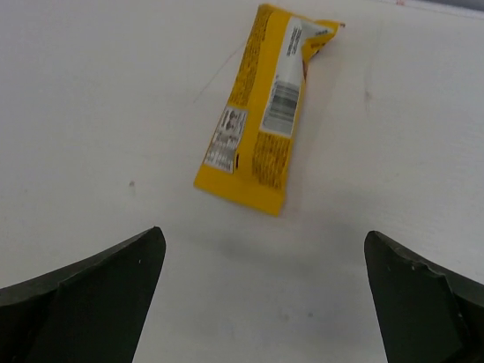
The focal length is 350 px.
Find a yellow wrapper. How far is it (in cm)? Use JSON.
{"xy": [243, 169], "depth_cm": 22.3}
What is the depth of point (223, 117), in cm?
23.6
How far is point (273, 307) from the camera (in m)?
0.22
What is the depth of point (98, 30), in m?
0.26
